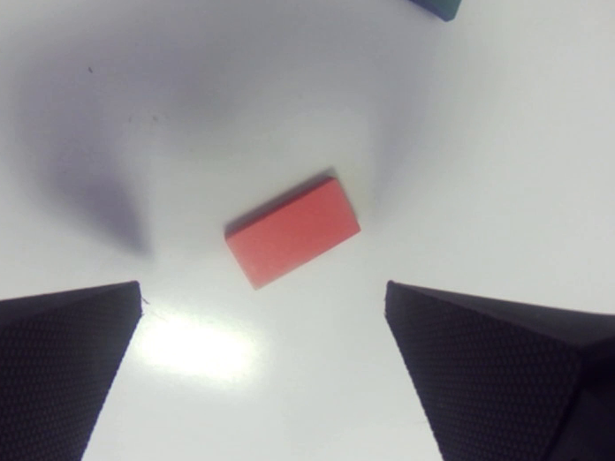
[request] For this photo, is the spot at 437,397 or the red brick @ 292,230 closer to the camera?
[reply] The spot at 437,397.
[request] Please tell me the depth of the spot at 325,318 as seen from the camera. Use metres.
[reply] ~0.152 m.
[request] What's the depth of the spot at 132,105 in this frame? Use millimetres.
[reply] ~116 mm.
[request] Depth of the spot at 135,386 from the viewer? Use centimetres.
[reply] ~14.0 cm.
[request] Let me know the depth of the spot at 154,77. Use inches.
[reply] ~4.5 in.
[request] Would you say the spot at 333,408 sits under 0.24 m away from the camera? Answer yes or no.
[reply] Yes.
